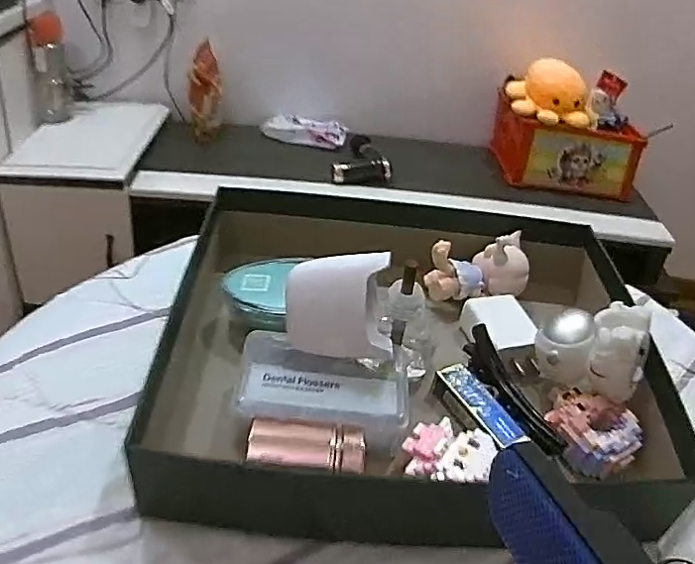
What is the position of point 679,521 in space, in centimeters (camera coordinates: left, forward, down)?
(-19.5, 29.1, 13.3)

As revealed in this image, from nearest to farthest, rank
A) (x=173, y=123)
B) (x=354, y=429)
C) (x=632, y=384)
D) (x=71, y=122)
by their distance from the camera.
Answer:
1. (x=354, y=429)
2. (x=632, y=384)
3. (x=71, y=122)
4. (x=173, y=123)

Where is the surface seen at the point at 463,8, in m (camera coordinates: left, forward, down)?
(-0.290, 1.304, -0.624)

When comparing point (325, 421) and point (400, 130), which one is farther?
point (400, 130)

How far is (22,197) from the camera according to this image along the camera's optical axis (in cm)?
112.2

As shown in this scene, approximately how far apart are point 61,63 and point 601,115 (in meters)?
1.28

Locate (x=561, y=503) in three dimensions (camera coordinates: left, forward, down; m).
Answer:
(-0.037, 0.092, 0.036)

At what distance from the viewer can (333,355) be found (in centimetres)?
31.2

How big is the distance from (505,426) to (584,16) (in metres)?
1.32

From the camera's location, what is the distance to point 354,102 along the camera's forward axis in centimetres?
143.1

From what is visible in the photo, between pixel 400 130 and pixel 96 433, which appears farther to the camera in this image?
pixel 400 130

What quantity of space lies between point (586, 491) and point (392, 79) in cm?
128.4

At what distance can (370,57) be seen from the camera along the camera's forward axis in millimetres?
1368

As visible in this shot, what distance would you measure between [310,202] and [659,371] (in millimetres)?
256

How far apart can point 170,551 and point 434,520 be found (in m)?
0.12

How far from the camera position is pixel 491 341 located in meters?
0.37

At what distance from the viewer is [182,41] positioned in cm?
132.2

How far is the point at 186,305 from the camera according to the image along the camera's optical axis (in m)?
0.34

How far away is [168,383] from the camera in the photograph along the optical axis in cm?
29.8

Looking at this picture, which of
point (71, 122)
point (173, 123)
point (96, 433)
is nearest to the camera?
point (96, 433)

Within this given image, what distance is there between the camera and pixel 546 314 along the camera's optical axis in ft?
1.42

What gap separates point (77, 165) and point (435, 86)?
0.84 metres

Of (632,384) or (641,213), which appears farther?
(641,213)
